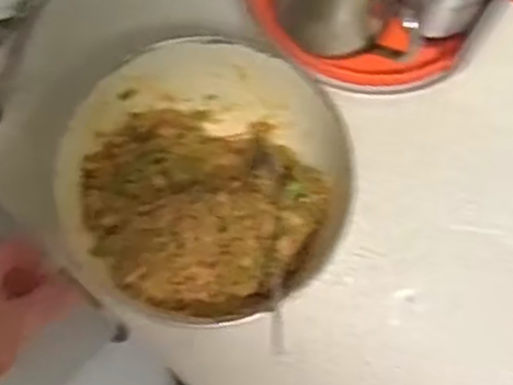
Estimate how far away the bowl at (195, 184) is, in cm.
57.3
